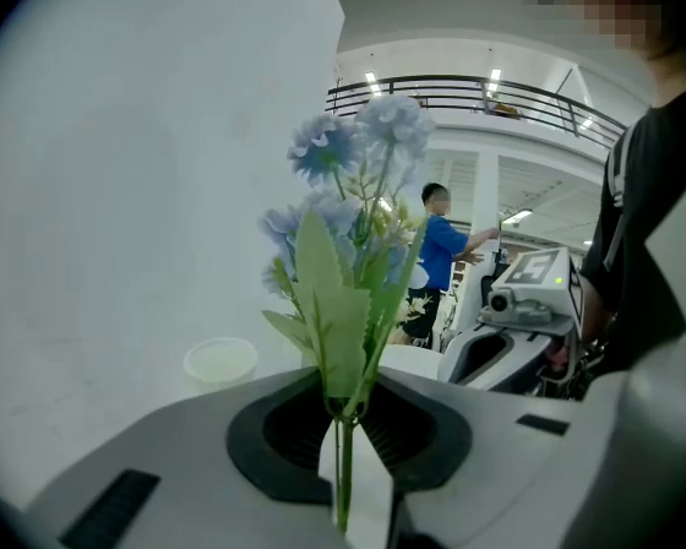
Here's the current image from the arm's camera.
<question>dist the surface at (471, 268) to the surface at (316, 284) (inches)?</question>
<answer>About 85.9 inches, straight-line.</answer>
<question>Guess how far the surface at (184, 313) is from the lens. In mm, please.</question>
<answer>217 millimetres, roughly.</answer>
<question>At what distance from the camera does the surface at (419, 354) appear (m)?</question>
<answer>Maybe 0.635 metres.</answer>
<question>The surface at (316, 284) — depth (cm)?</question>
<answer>It's 8.7 centimetres away.</answer>
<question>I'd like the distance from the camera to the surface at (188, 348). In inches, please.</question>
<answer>8.8 inches from the camera.</answer>
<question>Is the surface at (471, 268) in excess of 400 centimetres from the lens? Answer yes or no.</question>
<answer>no</answer>
